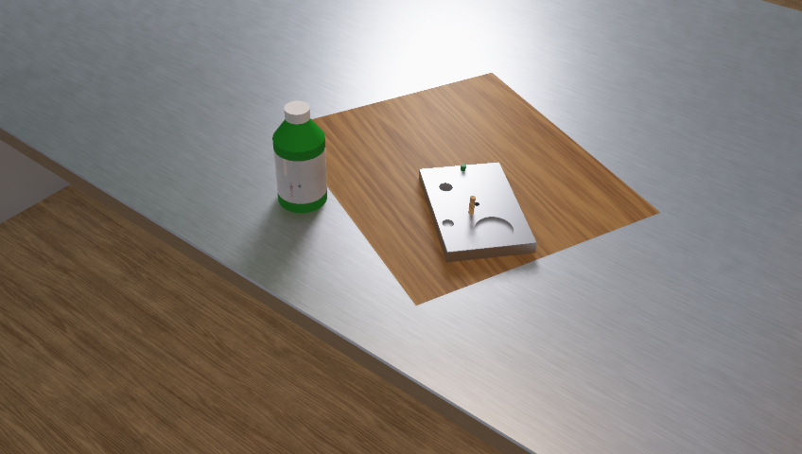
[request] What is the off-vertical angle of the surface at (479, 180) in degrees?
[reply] 90 degrees.
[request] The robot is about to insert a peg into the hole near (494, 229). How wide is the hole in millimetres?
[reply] 47 mm.
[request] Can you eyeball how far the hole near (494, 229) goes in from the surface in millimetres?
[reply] 3 mm.
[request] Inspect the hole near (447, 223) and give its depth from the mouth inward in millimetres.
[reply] 4 mm.
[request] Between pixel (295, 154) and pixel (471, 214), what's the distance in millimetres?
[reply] 226 mm.
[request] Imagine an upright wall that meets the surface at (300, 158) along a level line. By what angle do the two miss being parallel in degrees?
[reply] 0 degrees.
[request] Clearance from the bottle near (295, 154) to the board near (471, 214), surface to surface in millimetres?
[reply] 124 mm.
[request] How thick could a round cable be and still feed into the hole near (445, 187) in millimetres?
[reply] 18 mm.
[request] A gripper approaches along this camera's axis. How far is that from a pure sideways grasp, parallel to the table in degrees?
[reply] 41 degrees.
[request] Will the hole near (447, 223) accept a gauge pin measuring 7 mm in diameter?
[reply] Yes.
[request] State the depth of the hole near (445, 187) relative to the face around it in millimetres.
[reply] 7 mm.
